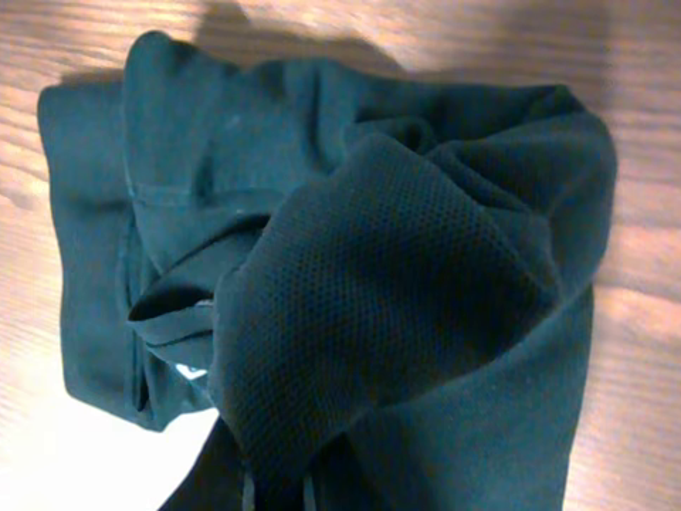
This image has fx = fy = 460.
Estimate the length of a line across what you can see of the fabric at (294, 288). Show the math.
True size ≈ 26.2 cm
Endpoints: (63, 258), (589, 327)
Size in pixels = √((589 - 63)² + (327 - 258)²) = 531 px
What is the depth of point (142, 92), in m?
0.22
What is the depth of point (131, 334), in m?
0.25
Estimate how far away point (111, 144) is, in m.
0.24
